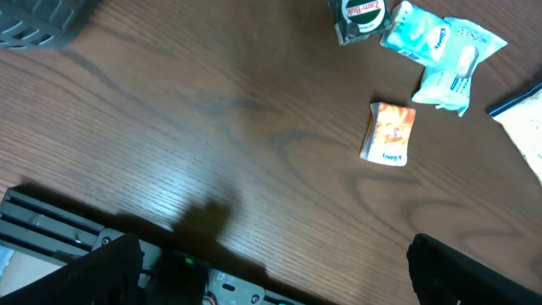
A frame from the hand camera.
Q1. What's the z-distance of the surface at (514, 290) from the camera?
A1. In this image, the depth of the surface at (514, 290) is roughly 58 mm.

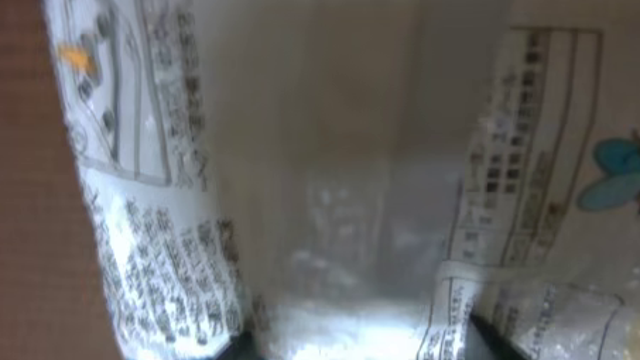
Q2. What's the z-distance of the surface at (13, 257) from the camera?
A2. In this image, the depth of the surface at (13, 257) is roughly 135 mm.

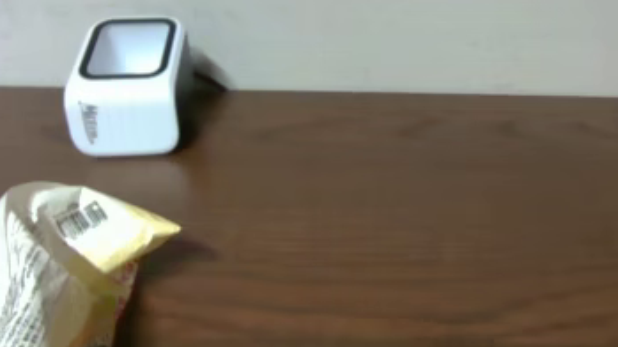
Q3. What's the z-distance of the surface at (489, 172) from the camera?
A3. In this image, the depth of the surface at (489, 172) is roughly 455 mm.

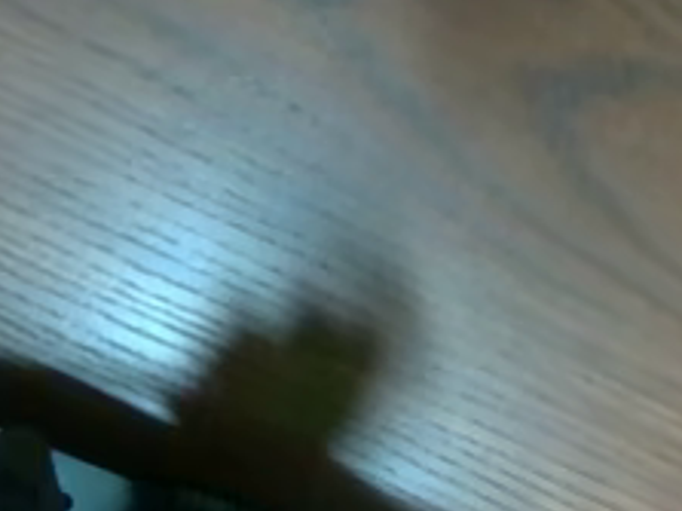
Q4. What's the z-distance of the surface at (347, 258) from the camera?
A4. In this image, the depth of the surface at (347, 258) is roughly 350 mm.

